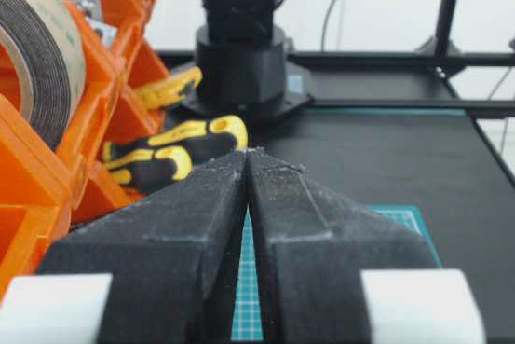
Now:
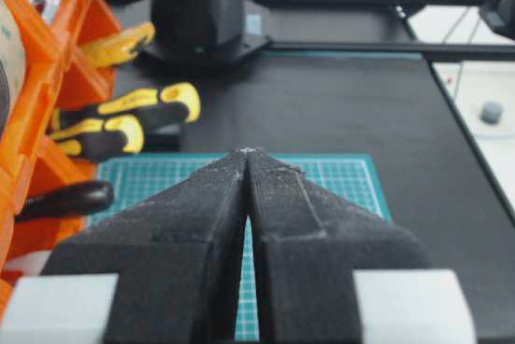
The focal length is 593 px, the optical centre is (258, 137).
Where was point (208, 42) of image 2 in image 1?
[250, 100]
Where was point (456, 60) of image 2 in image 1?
[501, 116]
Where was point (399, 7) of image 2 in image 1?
[438, 68]
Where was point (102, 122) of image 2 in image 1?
[153, 152]
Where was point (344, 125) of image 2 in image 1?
[389, 177]
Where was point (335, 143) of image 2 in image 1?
[381, 194]
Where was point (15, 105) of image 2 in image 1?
[74, 114]
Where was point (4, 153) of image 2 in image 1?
[63, 153]
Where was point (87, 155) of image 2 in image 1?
[136, 184]
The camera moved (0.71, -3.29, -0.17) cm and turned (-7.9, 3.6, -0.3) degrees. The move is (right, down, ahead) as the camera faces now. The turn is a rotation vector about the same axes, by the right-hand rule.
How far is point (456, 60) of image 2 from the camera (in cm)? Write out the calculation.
Match in image 1: (501, 116)
Lens distortion: small
With the camera's turn undone = (501, 116) rotated by (7.9, -3.6, 0.3) degrees = (462, 36)
Parallax in y = 36 - 60 = -24 px
Pixels from centre = 36 - 137 = -101 px
Depth = (focal length * move down - pixels from centre * move ahead) / parallax = (593 * (-3.29) - (-101) * (-0.17)) / (-24) = (-1950.97 - 17.17) / (-24) = -1968.14 / (-24) = 82.0 cm
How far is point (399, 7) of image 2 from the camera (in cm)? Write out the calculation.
Match in image 1: (438, 68)
Lens distortion: small
With the camera's turn undone = (438, 68) rotated by (7.9, -3.6, 0.3) degrees = (403, -14)
Parallax in y = -14 - 7 = -21 px
Pixels from centre = -14 - 137 = -151 px
Depth = (focal length * move down - pixels from centre * move ahead) / parallax = (593 * (-3.29) - (-151) * (-0.17)) / (-21) = (-1950.97 - 25.67) / (-21) = -1976.64 / (-21) = 94.1 cm
